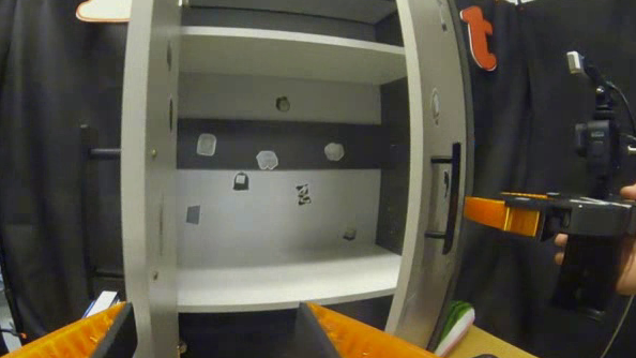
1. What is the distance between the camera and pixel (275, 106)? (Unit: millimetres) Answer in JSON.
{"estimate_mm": 724}
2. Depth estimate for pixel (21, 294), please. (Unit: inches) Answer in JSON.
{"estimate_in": 23}
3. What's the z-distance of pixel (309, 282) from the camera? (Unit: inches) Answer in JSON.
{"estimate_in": 23}
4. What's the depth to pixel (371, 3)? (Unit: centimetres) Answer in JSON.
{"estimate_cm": 65}
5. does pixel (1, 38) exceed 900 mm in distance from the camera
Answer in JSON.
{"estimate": false}
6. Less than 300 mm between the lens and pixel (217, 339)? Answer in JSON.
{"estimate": false}
